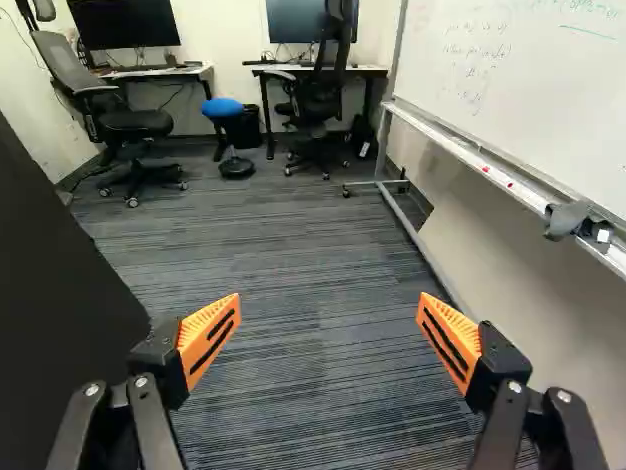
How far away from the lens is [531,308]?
774 millimetres

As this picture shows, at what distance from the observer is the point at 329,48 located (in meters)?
1.705

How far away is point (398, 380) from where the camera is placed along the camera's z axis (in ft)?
2.890

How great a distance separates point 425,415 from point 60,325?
113.0 cm

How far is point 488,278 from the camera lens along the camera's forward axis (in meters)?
0.955

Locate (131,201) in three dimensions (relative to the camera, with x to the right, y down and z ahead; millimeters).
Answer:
(-1373, -252, 1861)

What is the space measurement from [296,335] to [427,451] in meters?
0.612

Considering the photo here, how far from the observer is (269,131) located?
107.78 inches

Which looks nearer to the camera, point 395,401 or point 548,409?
point 548,409

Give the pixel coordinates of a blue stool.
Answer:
(225, 111)

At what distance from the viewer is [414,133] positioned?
1874 mm

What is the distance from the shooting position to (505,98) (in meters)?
0.730

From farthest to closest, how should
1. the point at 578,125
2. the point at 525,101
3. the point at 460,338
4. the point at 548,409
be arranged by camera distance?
1. the point at 525,101
2. the point at 578,125
3. the point at 460,338
4. the point at 548,409

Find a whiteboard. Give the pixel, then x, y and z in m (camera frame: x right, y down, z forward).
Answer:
(524, 87), at (0.609, -0.425, 0.663)

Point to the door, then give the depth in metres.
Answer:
(55, 296), 0.604 metres

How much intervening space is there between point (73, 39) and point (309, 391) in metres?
3.423

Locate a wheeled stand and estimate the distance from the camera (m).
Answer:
(424, 242), 1.429 m

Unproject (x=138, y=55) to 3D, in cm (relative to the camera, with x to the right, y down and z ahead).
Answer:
(-167.2, -172.2, 238.2)

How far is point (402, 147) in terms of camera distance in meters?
2.088

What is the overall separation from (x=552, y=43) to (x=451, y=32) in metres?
0.515

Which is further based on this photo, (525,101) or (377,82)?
(377,82)
